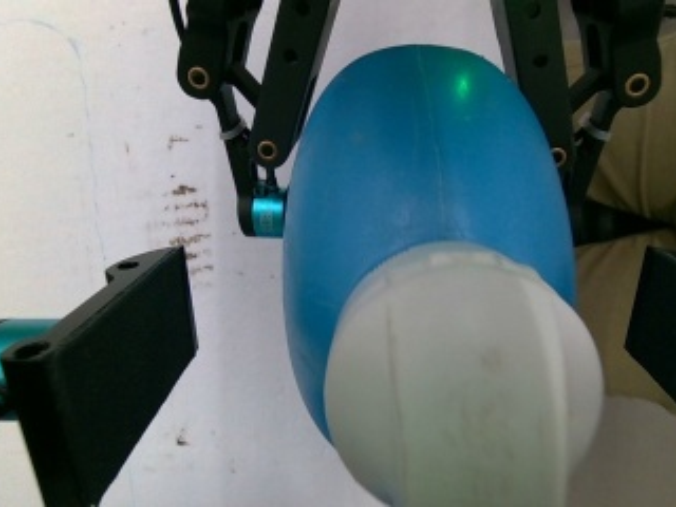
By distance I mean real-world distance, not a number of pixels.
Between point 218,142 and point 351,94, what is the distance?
0.24m

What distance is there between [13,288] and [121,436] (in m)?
0.33

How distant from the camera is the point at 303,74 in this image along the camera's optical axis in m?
0.11

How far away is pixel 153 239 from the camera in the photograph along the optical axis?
32.6 centimetres

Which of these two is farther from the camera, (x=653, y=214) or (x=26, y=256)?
(x=653, y=214)

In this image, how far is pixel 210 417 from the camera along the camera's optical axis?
1.100 feet

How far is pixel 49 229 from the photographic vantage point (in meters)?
0.33

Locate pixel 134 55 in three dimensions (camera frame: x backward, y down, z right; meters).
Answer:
(-0.313, -0.131, -0.135)

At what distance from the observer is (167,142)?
0.32 m

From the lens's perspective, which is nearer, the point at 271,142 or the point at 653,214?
the point at 271,142

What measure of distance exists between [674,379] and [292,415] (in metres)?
0.28

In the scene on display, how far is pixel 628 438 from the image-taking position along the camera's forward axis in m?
0.82

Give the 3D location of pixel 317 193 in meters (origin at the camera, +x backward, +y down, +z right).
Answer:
(-0.091, -0.012, -0.004)

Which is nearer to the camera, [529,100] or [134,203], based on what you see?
[529,100]

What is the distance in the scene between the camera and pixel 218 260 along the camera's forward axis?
1.059ft

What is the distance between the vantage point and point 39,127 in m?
0.33

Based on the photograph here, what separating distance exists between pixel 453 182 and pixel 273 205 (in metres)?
0.07
